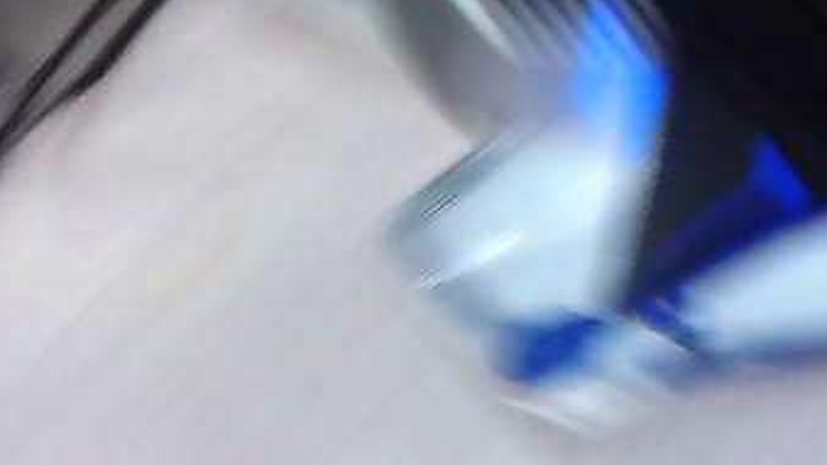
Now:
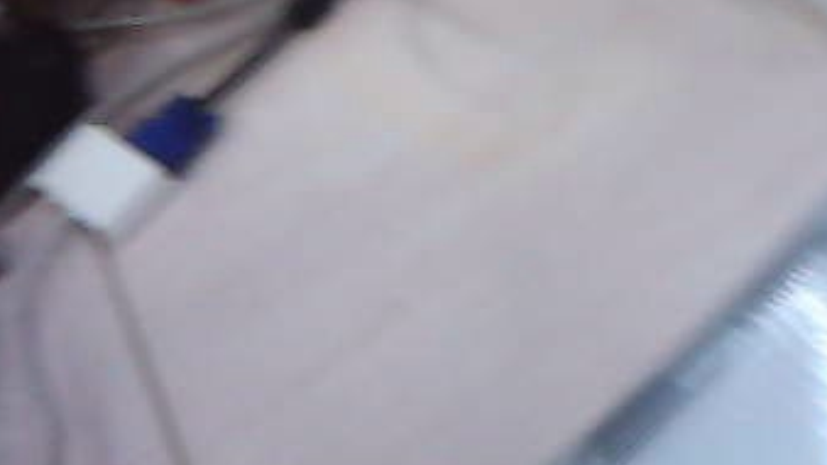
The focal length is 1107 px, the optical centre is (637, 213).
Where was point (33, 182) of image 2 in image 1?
out of view
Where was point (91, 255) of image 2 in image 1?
out of view
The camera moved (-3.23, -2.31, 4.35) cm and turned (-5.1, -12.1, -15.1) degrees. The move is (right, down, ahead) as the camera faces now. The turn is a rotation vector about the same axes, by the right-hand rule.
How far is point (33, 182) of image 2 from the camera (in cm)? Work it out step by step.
In image 1: out of view, so can't triangulate
Depth by eye ≈ 52.8 cm
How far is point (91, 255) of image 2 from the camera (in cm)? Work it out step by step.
In image 1: out of view, so can't triangulate
Depth by eye ≈ 50.7 cm
